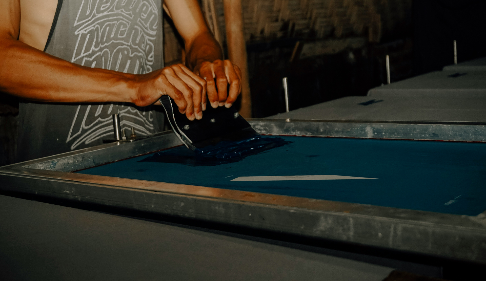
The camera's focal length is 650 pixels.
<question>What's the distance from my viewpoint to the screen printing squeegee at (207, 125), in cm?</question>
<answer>91.6 centimetres.</answer>
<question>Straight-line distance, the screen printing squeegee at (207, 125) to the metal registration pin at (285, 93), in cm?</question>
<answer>55.2 centimetres.</answer>
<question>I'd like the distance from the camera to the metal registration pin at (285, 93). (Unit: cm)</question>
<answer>144.3 centimetres.</answer>
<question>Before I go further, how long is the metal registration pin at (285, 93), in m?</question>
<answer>0.076 metres.</answer>
